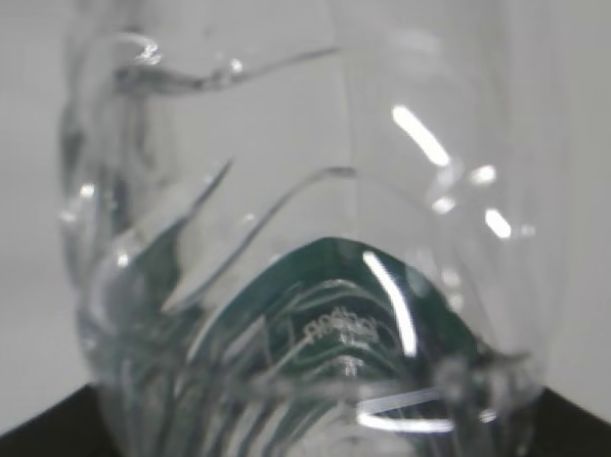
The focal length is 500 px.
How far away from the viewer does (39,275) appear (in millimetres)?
299

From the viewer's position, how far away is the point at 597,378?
0.938 feet

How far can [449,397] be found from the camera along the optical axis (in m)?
0.09

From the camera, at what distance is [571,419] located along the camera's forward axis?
0.238 feet

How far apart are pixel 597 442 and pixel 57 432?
0.07 m

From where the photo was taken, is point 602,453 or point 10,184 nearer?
point 602,453

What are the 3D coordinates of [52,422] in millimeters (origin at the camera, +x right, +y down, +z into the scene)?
(-34, 26, 70)

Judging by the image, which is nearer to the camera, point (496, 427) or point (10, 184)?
point (496, 427)

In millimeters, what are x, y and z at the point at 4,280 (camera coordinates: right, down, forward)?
(-172, 30, 294)

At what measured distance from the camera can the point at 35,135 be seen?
1.071ft

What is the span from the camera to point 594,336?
28.8cm

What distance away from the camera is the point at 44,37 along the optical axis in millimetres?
320

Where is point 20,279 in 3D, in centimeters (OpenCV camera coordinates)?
(-16.5, 2.9, 29.6)

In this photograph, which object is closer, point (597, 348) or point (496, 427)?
point (496, 427)

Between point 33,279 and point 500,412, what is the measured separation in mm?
288

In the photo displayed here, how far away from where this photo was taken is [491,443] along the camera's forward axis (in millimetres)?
75

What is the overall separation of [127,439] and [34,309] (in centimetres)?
23.6

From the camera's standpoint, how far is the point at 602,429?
0.230 feet

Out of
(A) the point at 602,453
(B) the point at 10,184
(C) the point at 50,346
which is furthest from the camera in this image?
(B) the point at 10,184

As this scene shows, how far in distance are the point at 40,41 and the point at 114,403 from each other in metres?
0.32

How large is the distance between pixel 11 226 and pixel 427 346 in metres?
0.30

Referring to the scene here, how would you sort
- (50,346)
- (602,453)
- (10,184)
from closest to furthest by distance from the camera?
(602,453)
(50,346)
(10,184)
